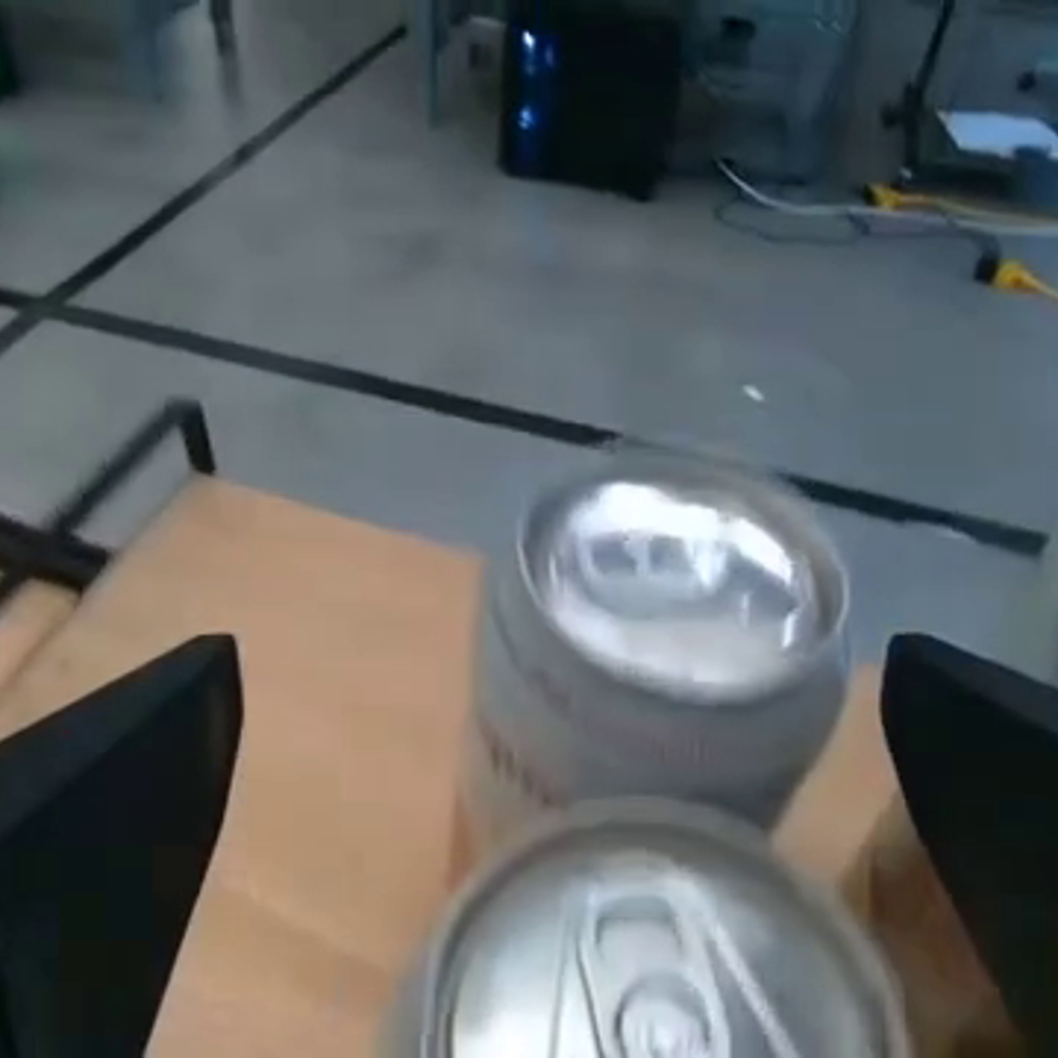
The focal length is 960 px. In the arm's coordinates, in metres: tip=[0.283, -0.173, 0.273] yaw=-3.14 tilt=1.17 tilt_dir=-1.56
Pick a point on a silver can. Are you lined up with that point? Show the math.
Silver can: pixel (662, 645)
Going straight down, the gripper lands at: (562, 824)
Gap right in the image: about 0.016 m
Gap up in the image: about 0.028 m
Image right, in the arm's axes = (cos(yaw), sin(yaw)) = (cos(-3.14), sin(-3.14)) = (-1.000, -0.002)
Image up, in the arm's axes = (-sin(yaw), cos(yaw)) = (0.002, -1.000)
Move = gap right * image right + gap up * image up = 0.016 * (-1.000, -0.002) + 0.028 * (0.002, -1.000) = (-0.016, -0.028) m
New position = tip + move = (0.283, -0.173) + (-0.016, -0.028) = (0.267, -0.201) m
Distance to move = sqrt((-0.016)^2 + (-0.028)^2) = 0.032 m
Lined up (within 0.02 m)? 0.032 >= 0.02, so no
